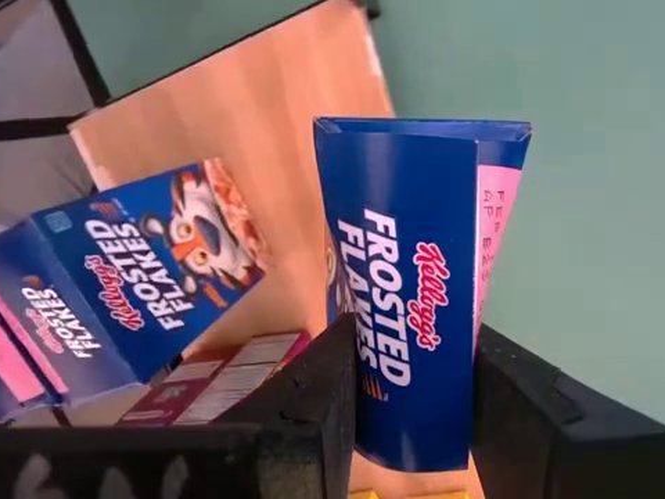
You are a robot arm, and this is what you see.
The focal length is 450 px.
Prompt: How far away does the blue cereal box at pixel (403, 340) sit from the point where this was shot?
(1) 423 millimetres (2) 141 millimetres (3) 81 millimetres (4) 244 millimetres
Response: 3

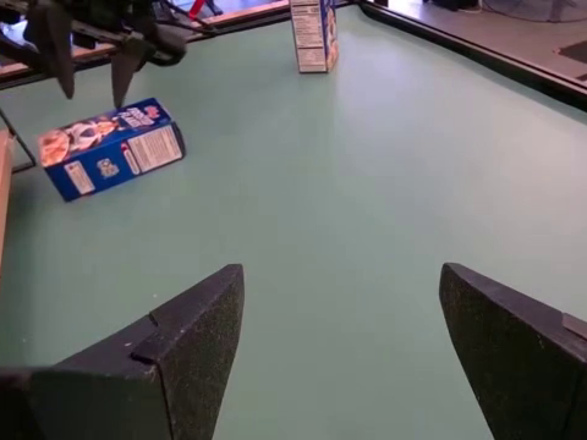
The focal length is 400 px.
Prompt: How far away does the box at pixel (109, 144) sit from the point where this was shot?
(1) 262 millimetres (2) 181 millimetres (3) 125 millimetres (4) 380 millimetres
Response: 4

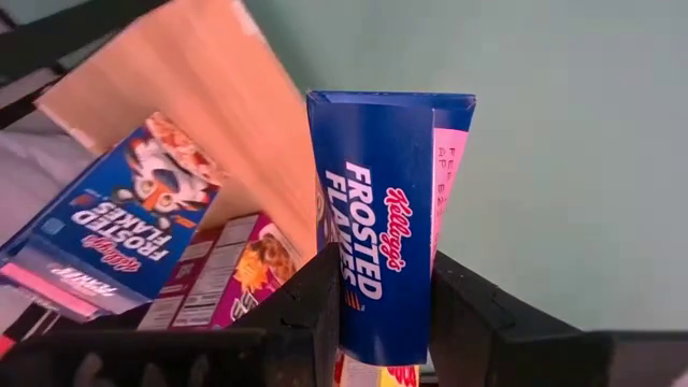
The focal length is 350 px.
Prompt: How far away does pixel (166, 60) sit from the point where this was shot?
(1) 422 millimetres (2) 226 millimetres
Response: 2

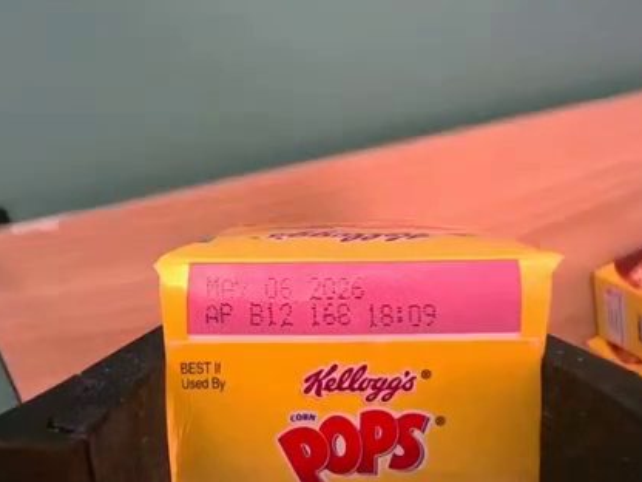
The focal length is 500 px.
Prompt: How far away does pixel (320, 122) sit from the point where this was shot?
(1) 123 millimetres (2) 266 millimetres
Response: 2

